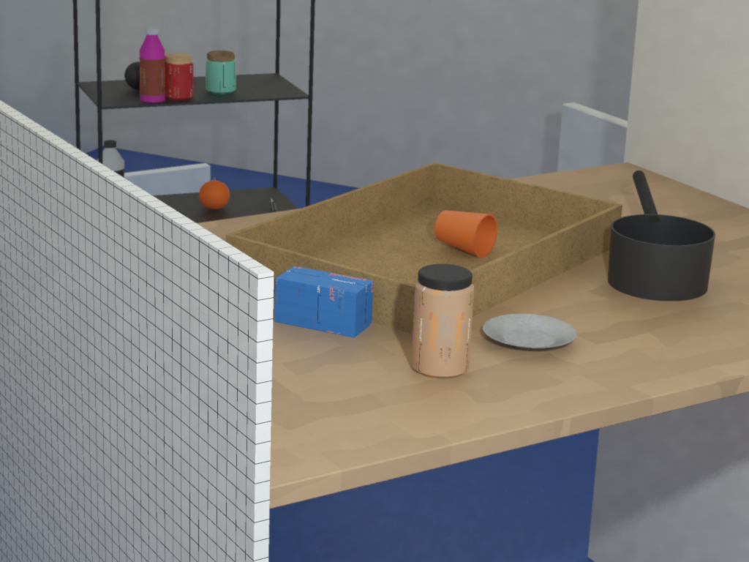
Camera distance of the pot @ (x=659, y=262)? approximately 2.65m
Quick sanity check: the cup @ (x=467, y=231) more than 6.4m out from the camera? no
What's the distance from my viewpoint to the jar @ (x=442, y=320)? approximately 2.30m
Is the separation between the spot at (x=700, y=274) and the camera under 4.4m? yes
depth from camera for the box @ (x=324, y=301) approximately 2.47m
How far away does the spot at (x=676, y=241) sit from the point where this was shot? approximately 2.80m
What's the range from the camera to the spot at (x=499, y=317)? approximately 2.53m
